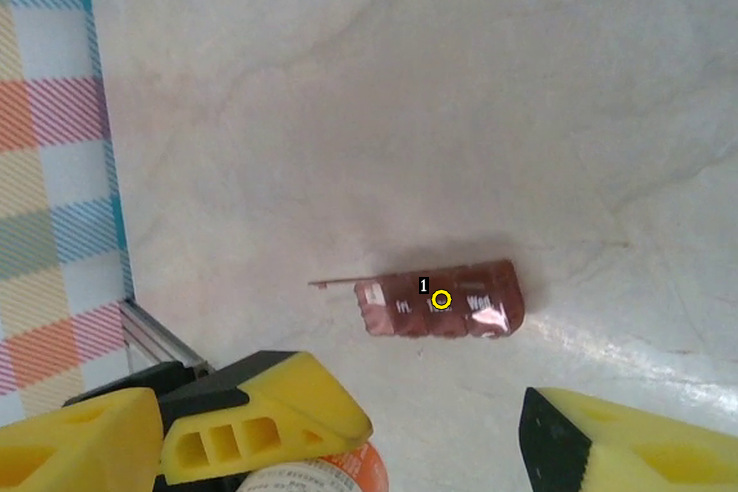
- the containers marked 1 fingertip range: 211 millimetres.
